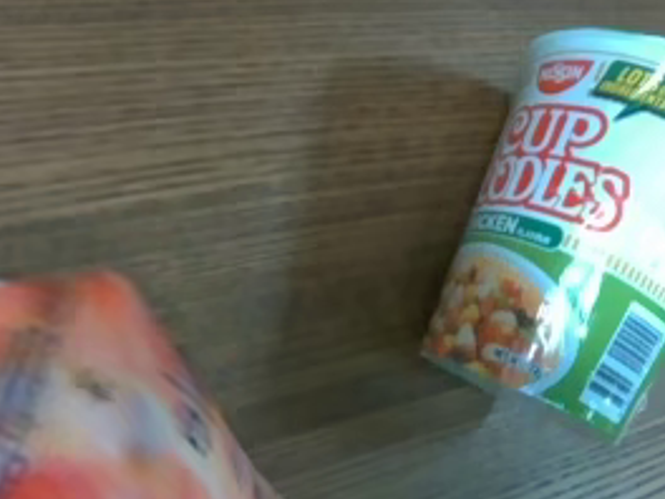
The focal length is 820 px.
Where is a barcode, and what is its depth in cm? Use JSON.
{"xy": [618, 376], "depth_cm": 23.4}
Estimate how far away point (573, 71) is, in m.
0.242
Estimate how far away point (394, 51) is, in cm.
27.8
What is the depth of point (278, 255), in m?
0.258
